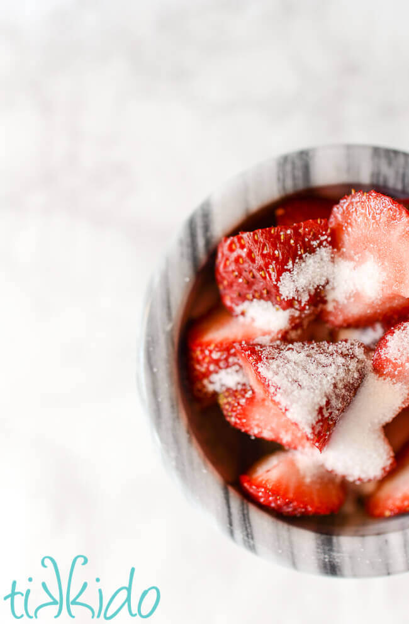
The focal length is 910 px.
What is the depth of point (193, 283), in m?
0.23
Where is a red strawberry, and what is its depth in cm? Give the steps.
Pixel: (306, 381)
Edges: (241, 362), (354, 393)
Size in pixels = sqrt((354 - 241)^2 + (393 - 362)^2) = 117 px
Real size ≈ 2.8 cm
Depth = focal length * real size / size in pixels = 910 * 2.8 / 117 = 21.8 cm
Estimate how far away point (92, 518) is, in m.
0.29
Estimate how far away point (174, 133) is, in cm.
29.0
